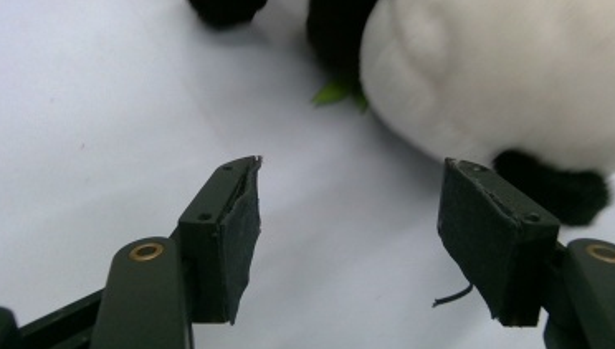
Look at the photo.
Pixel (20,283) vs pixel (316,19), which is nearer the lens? pixel (20,283)
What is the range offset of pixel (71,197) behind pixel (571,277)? 0.081 m
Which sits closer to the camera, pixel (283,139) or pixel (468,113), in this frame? pixel (468,113)
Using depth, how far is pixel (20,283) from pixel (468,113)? 0.164 m
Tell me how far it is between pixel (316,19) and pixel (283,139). 0.058 m
